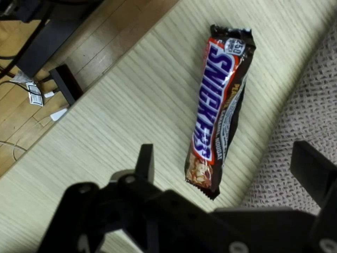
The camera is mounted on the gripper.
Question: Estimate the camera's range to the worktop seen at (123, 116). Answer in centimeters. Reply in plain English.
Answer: That's 20.8 centimetres.

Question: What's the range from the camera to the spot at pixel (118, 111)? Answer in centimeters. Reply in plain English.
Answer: The depth is 20.7 centimetres.

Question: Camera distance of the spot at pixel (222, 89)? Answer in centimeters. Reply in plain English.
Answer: That's 16.6 centimetres.

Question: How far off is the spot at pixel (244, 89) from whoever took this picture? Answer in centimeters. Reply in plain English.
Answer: Close to 19.8 centimetres.

